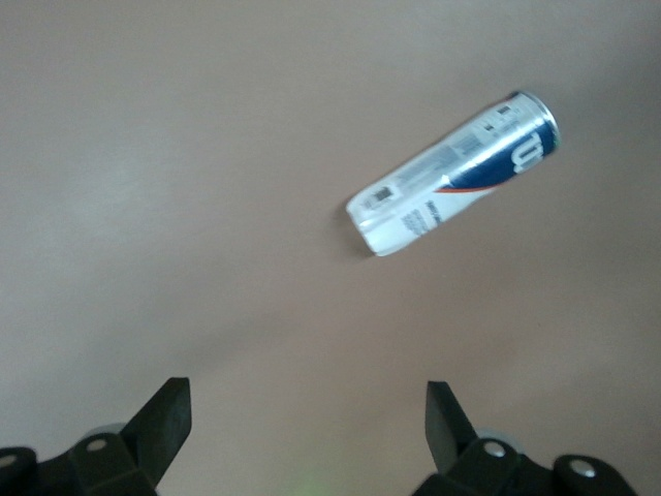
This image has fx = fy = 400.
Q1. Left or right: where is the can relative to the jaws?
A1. Right.

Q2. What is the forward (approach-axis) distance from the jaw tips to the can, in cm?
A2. 23.8 centimetres.

